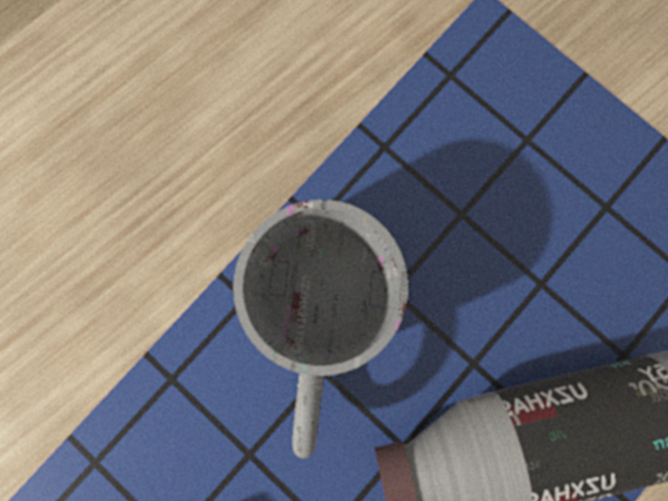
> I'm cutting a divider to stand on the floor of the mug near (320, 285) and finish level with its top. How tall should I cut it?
5.5 centimetres.
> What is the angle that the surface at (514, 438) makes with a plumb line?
66 degrees.
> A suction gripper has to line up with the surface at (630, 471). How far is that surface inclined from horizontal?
29 degrees.
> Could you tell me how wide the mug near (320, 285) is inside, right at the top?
6.5 centimetres.
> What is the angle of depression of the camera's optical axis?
85 degrees.
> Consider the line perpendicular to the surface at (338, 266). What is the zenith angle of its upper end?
0 degrees.
